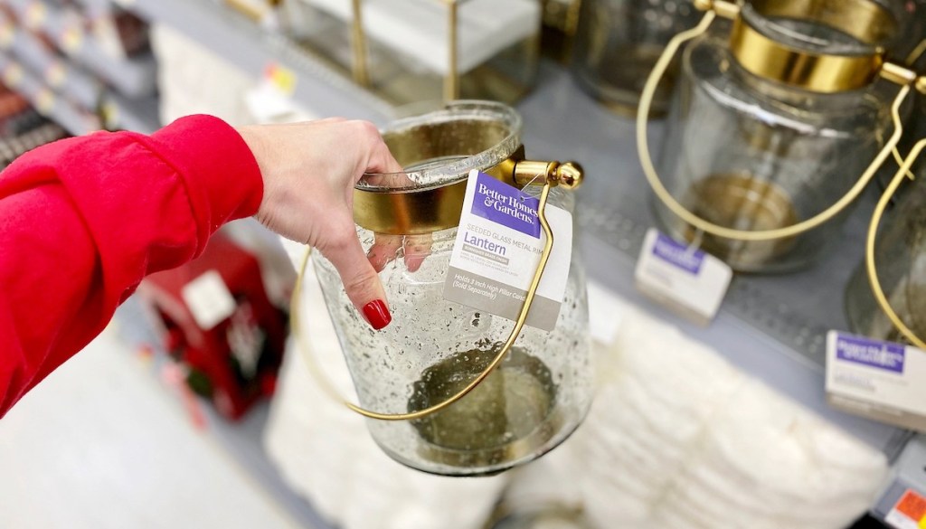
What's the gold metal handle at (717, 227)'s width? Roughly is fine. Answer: About 18 cm across.
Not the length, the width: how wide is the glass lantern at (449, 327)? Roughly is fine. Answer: I'd say 18 cm.
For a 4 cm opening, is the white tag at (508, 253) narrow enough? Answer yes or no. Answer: no
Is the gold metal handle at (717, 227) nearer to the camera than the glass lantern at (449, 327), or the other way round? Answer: That's the glass lantern.
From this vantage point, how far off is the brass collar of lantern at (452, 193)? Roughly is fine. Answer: It's roughly 49 cm from the lens.
